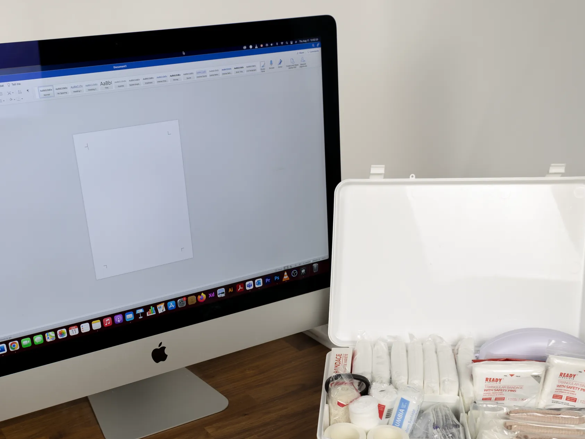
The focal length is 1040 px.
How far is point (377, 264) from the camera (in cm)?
126.6
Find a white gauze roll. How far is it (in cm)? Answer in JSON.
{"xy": [465, 370], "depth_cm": 119.6}
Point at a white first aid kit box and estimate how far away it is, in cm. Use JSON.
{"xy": [456, 298], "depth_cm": 127.0}
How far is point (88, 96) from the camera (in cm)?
106.2
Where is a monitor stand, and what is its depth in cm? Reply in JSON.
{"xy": [154, 405], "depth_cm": 125.5}
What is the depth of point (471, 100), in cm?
145.5
